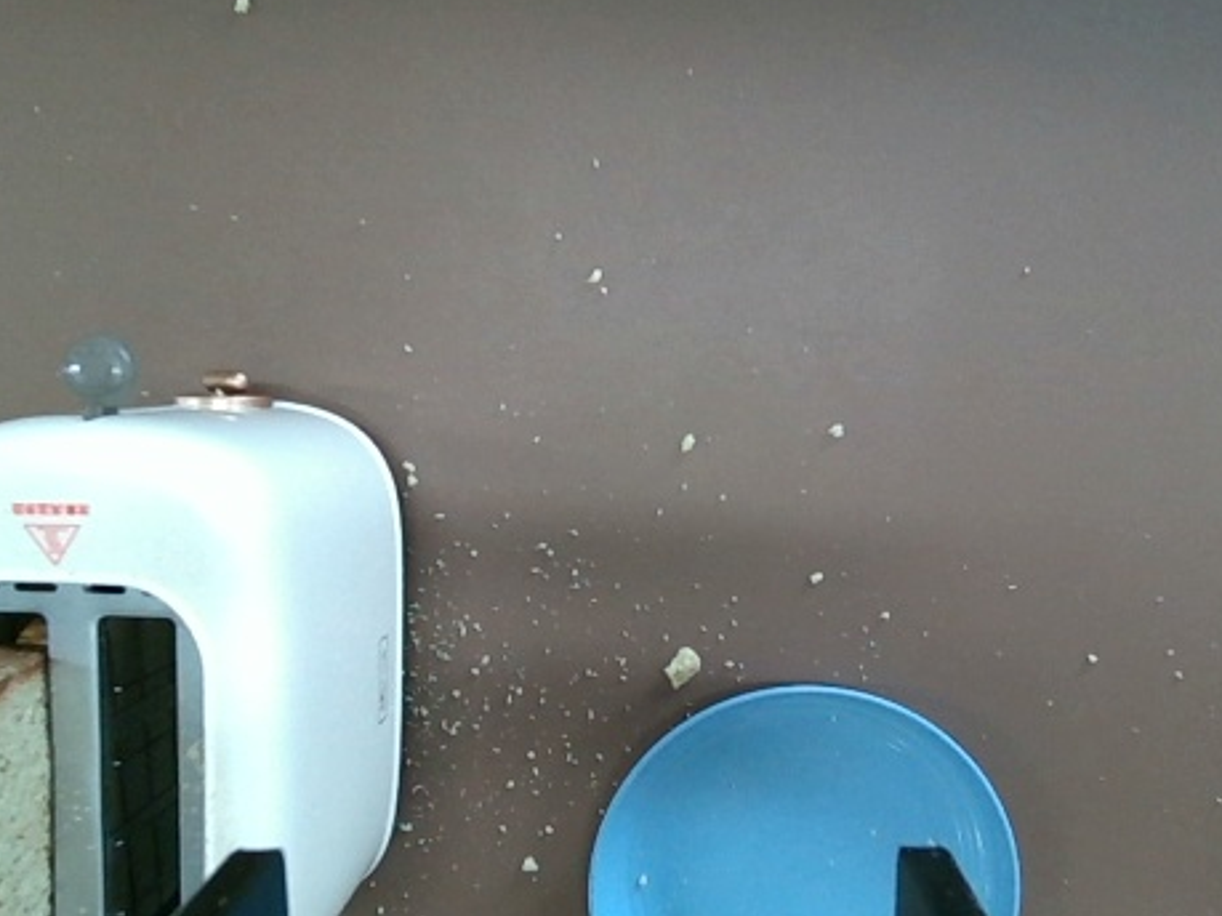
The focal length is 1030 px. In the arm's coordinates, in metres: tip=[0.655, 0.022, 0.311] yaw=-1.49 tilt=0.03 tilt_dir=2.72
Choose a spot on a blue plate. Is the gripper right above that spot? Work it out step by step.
Blue plate: at (749, 840)
Spot straight below the gripper: (649, 537)
Error right in the image ≈ 0.045 m
Error up in the image ≈ -0.143 m
Image right, in the arm's axes = (cos(yaw), sin(yaw)) = (cos(-1.49), sin(-1.49)) = (0.081, -0.997)
Image up, in the arm's axes = (-sin(yaw), cos(yaw)) = (0.997, 0.081)
Move = error right · image right + error up · image up = 0.045 · (0.081, -0.997) + (-0.143) · (0.997, 0.081) = (-0.139, -0.056) m
Target = tip + move = (0.655, 0.022) + (-0.139, -0.056) = (0.516, -0.034) m
Distance to move = √((-0.139)² + (-0.056)²) = 0.150 m
Lined up (within 0.02 m)? 0.150 ≥ 0.02, so no
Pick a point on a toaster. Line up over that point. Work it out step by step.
Toaster: at (201, 549)
Spot straight below the gripper: (649, 537)
Error right in the image ≈ -0.134 m
Error up in the image ≈ 0.026 m
Image right, in the arm's axes = (cos(yaw), sin(yaw)) = (cos(-1.49), sin(-1.49)) = (0.081, -0.997)
Image up, in the arm's axes = (-sin(yaw), cos(yaw)) = (0.997, 0.081)
Move = error right · image right + error up · image up = -0.134 · (0.081, -0.997) + 0.026 · (0.997, 0.081) = (0.015, 0.136) m
Target = tip + move = (0.655, 0.022) + (0.015, 0.136) = (0.670, 0.158) m
Distance to move = √(0.015² + 0.136²) = 0.137 m
Lined up before the move (within 0.02 m)? 0.137 ≥ 0.02, so no
